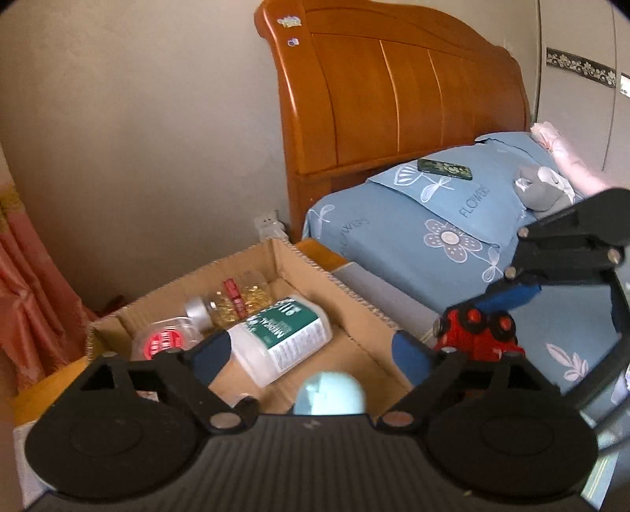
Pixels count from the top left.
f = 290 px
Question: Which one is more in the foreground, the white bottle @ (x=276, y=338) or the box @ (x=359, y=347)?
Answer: The white bottle.

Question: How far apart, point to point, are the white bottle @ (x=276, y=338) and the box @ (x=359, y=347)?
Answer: 3.5 inches.

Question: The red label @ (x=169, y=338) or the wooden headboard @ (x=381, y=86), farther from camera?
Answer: The wooden headboard.

